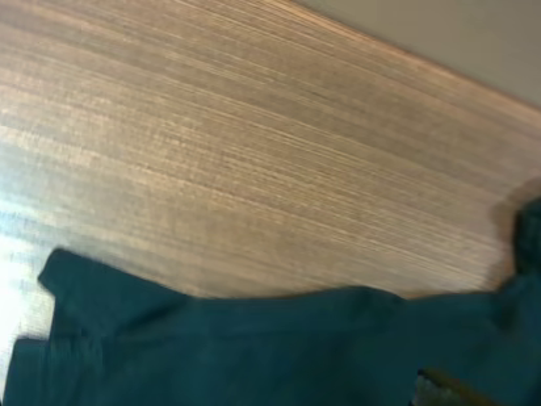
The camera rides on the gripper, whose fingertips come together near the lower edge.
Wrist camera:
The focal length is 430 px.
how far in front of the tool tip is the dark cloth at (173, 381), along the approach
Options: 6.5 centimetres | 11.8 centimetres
11.8 centimetres
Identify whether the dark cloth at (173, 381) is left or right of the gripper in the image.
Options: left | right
left
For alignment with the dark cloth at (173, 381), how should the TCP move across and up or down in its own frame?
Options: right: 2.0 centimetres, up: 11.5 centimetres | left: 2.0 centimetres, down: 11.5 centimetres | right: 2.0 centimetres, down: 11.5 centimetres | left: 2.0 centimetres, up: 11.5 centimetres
left: 2.0 centimetres, down: 11.5 centimetres
